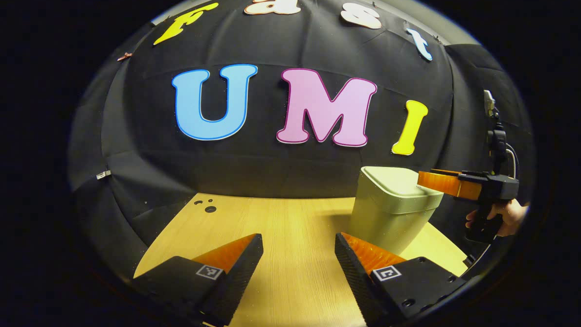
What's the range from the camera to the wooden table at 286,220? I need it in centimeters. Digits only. 55.5
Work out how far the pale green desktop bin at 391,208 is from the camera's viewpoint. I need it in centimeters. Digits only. 25.0
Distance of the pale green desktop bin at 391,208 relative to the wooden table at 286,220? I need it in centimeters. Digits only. 39.9
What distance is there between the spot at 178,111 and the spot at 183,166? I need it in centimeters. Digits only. 25.2
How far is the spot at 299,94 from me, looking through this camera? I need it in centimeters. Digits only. 46.3
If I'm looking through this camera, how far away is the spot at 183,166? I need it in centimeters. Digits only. 54.1
